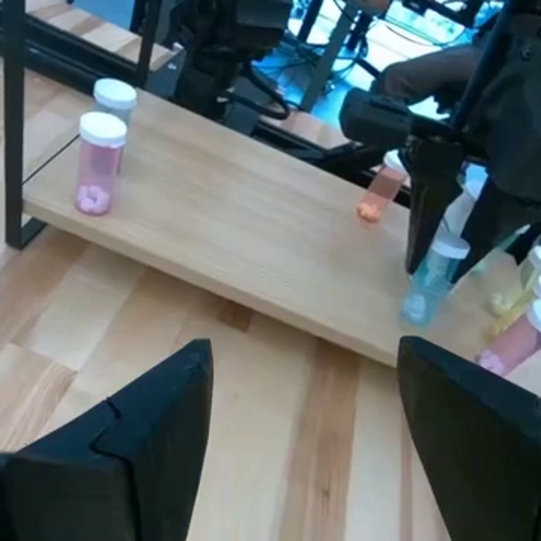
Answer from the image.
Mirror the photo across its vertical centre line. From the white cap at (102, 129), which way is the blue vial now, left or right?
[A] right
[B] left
[B] left
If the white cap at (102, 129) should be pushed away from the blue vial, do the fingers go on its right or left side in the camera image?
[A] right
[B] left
[A] right
